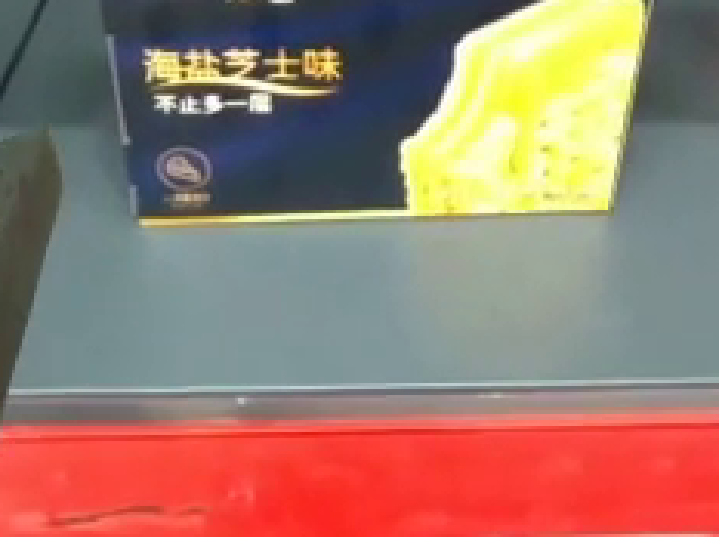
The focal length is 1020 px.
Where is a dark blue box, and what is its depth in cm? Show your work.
Position in the image: (374, 29)
Endpoints: (109, 52), (637, 52)
Size in pixels = 637 - 109 = 528 px
Real size ≈ 15.4 cm
Distance = focal length * real size / size in pixels = 1020 * 15.4 / 528 = 29.8 cm
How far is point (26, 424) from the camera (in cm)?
26.9
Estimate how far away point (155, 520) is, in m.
0.271
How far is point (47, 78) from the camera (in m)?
0.395
